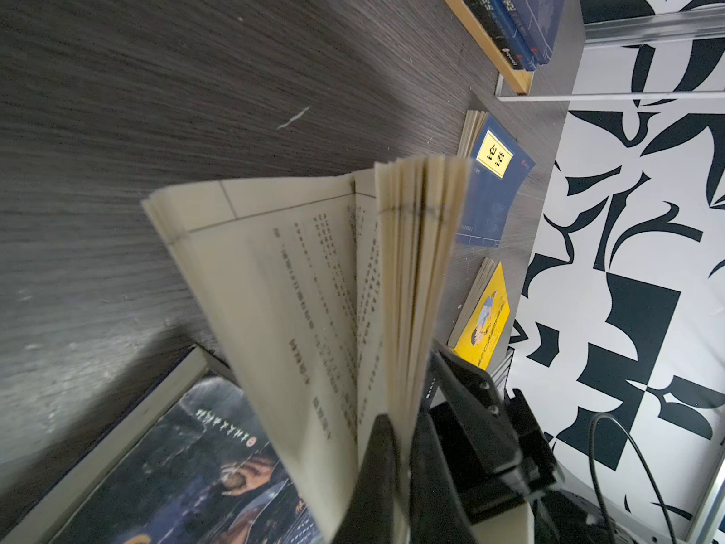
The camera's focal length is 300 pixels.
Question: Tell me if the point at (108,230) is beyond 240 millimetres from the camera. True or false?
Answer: false

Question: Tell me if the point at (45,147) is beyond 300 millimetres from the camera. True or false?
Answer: false

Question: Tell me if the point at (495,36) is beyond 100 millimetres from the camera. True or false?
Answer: true

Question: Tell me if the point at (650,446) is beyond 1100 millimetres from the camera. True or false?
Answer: false

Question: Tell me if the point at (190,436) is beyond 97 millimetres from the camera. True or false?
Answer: true

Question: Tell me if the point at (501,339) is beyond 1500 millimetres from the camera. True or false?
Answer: false

